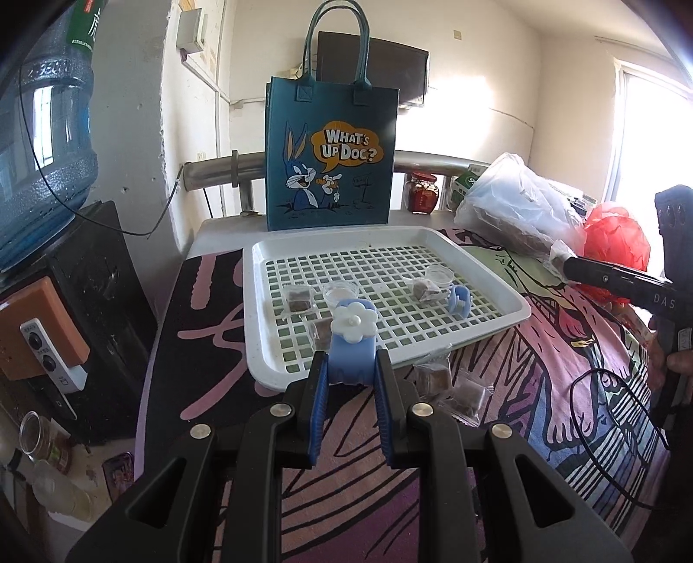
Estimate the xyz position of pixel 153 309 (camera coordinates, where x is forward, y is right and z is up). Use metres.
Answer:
(0.418, -0.379, -0.038)

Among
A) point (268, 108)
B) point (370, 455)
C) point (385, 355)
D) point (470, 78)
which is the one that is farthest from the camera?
point (470, 78)

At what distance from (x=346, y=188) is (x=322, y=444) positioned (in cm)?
45.8

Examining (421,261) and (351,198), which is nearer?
(421,261)

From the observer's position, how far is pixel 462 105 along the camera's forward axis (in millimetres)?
1507

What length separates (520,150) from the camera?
1.865 meters

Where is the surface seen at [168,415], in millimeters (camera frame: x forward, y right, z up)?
(168, -151, -106)

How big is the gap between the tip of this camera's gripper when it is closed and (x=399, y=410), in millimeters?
55

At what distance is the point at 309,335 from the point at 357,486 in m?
0.145

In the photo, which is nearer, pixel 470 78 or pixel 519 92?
pixel 470 78

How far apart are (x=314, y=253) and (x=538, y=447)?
0.370m

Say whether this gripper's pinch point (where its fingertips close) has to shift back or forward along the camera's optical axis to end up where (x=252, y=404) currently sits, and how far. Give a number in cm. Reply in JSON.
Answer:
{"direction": "forward", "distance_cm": 6.4}

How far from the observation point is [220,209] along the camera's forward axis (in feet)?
3.016

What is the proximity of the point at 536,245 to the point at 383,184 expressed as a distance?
350 millimetres

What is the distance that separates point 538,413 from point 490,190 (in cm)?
49.3

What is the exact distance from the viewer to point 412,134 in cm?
155.7

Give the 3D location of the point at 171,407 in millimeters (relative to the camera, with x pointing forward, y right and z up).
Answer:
(175, -152, -101)

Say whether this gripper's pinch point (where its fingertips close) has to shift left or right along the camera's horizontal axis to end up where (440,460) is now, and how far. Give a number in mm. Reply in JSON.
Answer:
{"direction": "right", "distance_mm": 24}

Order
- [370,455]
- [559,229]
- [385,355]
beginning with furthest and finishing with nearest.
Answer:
[559,229]
[370,455]
[385,355]

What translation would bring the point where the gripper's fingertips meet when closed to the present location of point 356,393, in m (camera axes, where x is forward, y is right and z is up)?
(0.085, 0.007, -0.053)

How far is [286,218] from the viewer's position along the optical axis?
48.9 centimetres

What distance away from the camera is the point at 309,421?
0.075 m

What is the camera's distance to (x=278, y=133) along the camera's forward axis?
0.397 metres

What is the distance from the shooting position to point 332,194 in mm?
502

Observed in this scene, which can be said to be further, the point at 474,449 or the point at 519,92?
the point at 519,92

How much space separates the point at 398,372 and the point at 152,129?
49.2cm

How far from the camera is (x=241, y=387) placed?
0.678 ft
